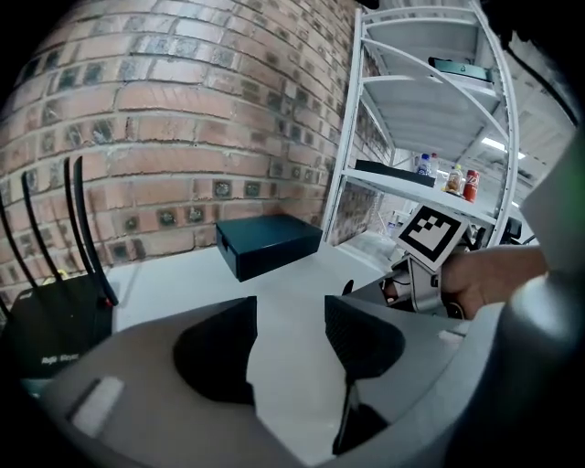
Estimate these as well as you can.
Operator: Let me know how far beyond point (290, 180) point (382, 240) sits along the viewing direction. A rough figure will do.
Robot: 642mm
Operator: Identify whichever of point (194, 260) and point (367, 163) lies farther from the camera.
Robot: Point (367, 163)
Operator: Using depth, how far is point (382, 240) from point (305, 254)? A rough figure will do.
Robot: 1028mm
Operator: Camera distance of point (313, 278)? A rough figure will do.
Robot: 291mm
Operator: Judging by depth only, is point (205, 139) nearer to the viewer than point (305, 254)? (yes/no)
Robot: Yes
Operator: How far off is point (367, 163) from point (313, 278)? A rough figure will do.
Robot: 480mm
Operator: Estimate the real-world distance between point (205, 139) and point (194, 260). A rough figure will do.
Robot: 261mm
